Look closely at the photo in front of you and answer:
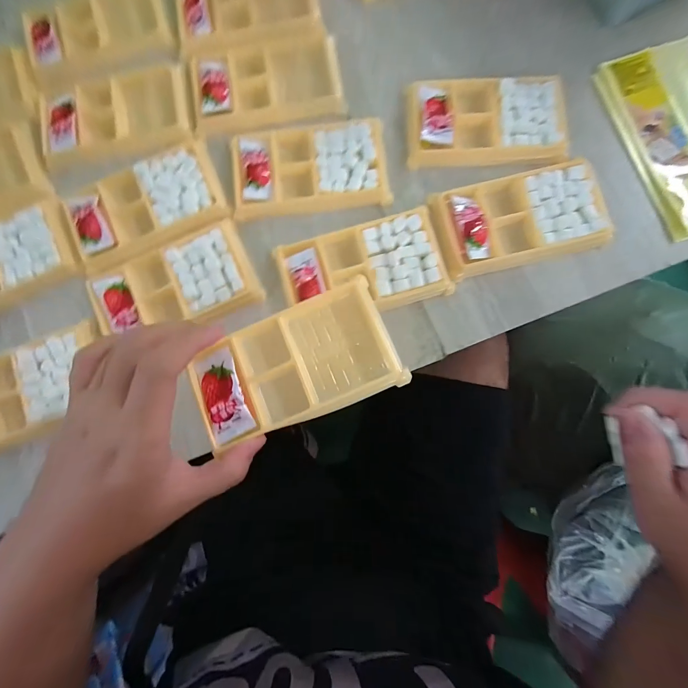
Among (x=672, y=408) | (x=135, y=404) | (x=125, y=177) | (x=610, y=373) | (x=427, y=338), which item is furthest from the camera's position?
(x=610, y=373)

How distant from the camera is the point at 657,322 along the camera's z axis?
1.790 ft

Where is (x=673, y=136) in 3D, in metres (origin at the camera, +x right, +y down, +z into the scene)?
(0.279, -0.176, 0.275)

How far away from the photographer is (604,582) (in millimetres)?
434

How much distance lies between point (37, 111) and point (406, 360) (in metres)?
0.400

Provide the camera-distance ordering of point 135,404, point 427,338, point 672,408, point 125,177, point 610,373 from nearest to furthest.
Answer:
point 135,404, point 672,408, point 427,338, point 125,177, point 610,373

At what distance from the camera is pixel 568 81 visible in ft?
0.963

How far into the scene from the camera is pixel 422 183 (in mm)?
283

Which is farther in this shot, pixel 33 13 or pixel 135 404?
pixel 33 13

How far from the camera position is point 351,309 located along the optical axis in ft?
0.730

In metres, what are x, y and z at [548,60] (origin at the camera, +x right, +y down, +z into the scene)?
(0.188, -0.262, 0.299)

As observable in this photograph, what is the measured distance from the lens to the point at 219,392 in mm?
212

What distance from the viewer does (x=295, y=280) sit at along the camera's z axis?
10.59 inches

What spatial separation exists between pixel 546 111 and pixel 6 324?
0.503 meters

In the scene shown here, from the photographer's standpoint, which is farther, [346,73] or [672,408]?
[346,73]

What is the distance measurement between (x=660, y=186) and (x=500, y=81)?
0.161 metres

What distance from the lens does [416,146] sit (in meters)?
0.277

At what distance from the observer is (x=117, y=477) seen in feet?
0.541

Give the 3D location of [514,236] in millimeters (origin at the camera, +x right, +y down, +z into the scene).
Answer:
(141, -89, 268)

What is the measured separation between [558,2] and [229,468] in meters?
0.480

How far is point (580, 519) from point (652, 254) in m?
0.388

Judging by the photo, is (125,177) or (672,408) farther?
(125,177)

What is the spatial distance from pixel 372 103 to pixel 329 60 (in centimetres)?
5.7
